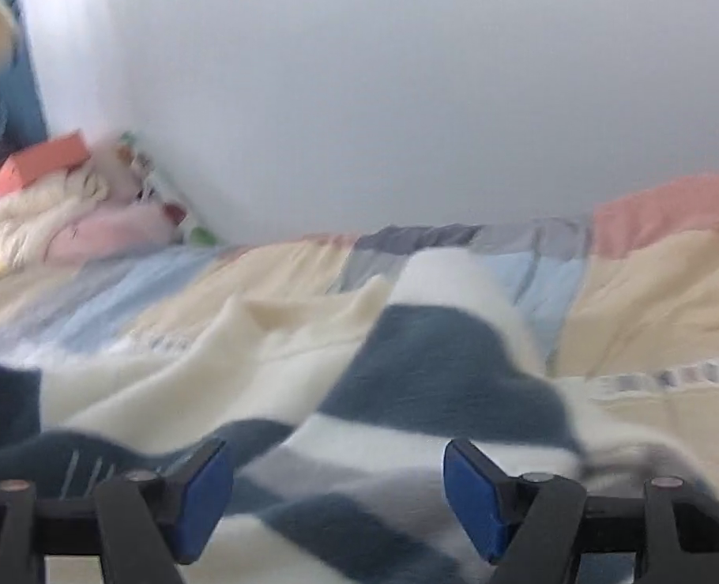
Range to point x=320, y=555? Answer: Roughly 24.5 centimeters.
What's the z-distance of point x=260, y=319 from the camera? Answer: Roughly 51.8 centimeters from the viewpoint.
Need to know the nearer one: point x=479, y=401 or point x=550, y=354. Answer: The closer one is point x=479, y=401.
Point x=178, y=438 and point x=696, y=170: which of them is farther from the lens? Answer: My answer is point x=696, y=170.
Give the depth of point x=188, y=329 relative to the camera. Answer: I'd say 63.3 centimeters.
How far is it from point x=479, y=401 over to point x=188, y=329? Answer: Somewhere around 42.5 centimeters.
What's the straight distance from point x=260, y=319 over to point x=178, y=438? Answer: My estimate is 15.4 centimeters.
